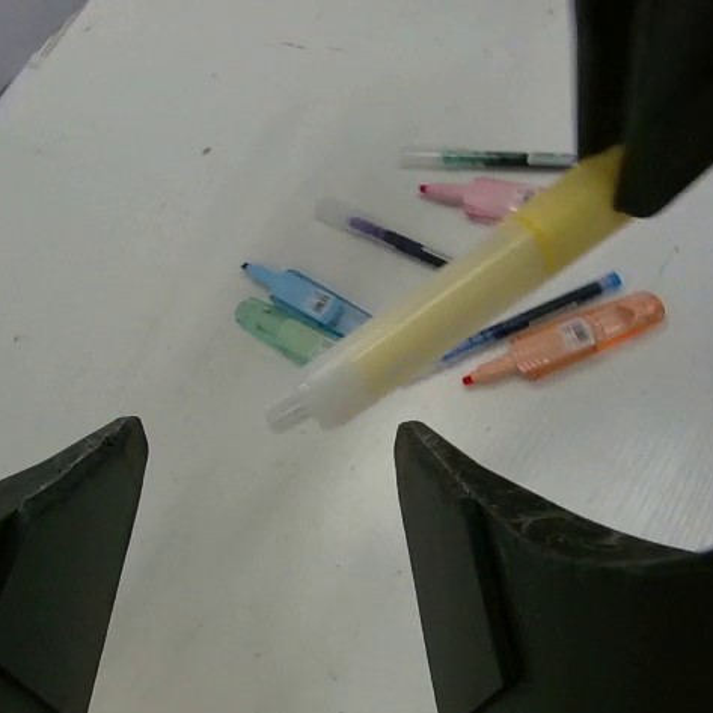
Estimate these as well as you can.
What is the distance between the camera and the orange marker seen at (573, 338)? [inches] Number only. 13.1
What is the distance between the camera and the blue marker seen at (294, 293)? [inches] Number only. 15.3
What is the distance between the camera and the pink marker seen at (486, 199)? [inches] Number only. 14.7
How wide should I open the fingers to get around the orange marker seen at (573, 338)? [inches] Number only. 1.0
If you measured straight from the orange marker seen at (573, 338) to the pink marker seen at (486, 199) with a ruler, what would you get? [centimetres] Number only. 10.5
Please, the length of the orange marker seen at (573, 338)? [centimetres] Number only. 11.7
